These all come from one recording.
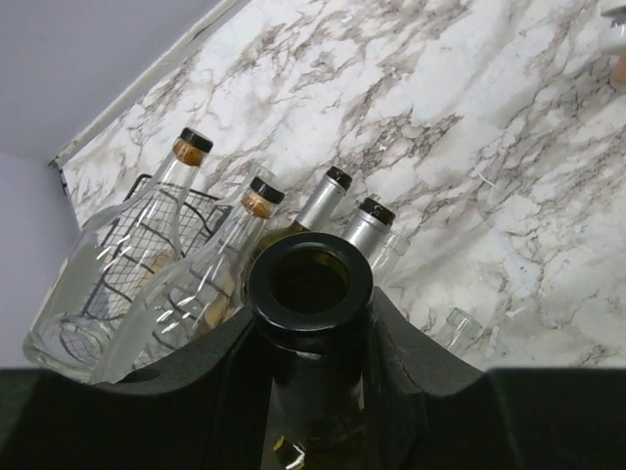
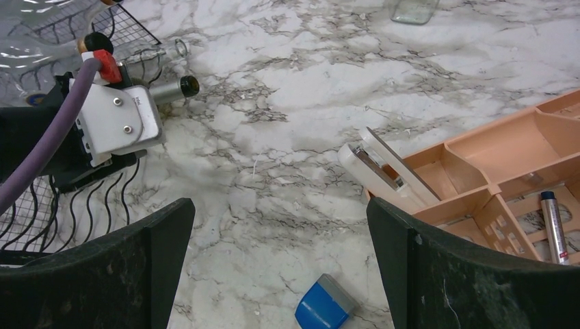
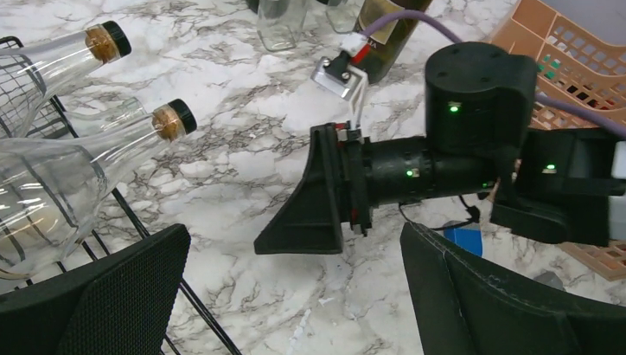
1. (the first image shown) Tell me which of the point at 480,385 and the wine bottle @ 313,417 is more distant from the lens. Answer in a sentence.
As for the point at 480,385 and the wine bottle @ 313,417, the farther away is the wine bottle @ 313,417.
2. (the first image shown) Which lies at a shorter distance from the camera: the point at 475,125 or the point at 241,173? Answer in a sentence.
The nearer to the camera, of the point at 475,125 and the point at 241,173, is the point at 475,125.
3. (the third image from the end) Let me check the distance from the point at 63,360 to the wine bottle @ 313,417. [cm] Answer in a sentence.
The wine bottle @ 313,417 lies at a distance from the point at 63,360 of about 35.4 cm.
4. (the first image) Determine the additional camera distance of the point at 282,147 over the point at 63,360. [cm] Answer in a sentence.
The point at 282,147 sits deeper in the scene than the point at 63,360, by 14.3 cm.
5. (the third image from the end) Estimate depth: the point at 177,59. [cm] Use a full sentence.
The camera's distance to the point at 177,59 comes out to 64.7 cm.
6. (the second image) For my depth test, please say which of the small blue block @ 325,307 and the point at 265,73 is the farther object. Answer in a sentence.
Measured from the camera, the farther of the small blue block @ 325,307 and the point at 265,73 is the point at 265,73.
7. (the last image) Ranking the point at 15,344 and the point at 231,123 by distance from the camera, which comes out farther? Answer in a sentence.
Out of the point at 15,344 and the point at 231,123, the one further from the camera is the point at 231,123.
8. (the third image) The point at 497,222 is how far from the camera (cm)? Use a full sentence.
The camera's distance to the point at 497,222 comes out to 28.9 cm.
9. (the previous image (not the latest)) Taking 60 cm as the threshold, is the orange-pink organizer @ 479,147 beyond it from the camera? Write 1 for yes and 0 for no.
0
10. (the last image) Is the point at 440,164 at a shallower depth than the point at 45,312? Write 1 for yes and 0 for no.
0
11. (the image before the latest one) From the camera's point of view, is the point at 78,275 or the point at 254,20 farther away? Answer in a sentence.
Between the point at 78,275 and the point at 254,20, the one that lies farther from the camera is the point at 254,20.
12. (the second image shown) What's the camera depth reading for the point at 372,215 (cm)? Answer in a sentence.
Looking through the camera, the point at 372,215 is about 14.3 cm away.
